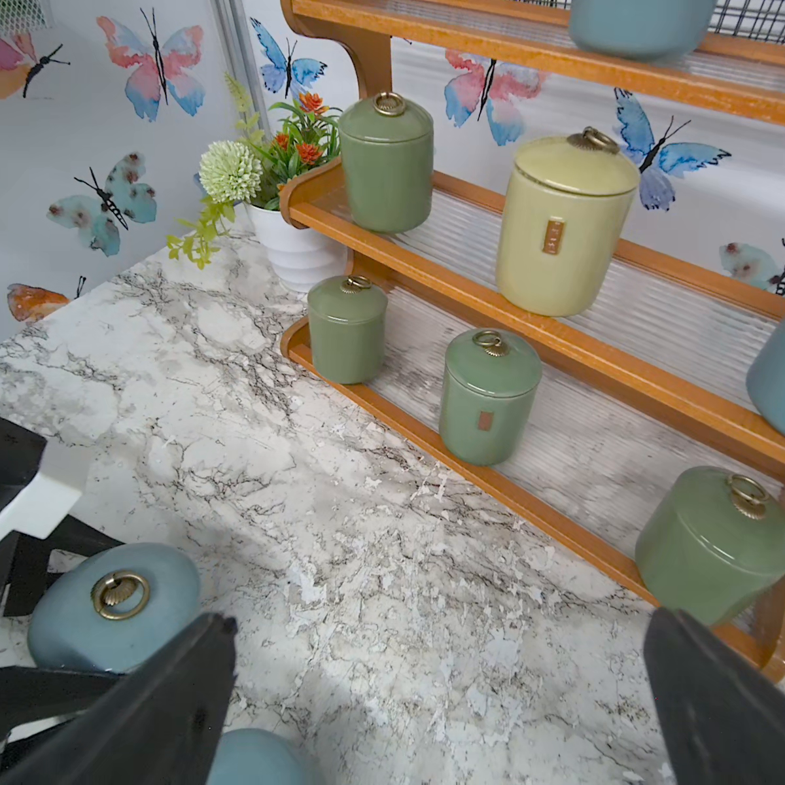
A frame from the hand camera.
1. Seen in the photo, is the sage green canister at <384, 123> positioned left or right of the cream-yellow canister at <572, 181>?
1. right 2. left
2
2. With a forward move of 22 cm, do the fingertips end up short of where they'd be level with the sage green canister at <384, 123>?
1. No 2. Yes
2
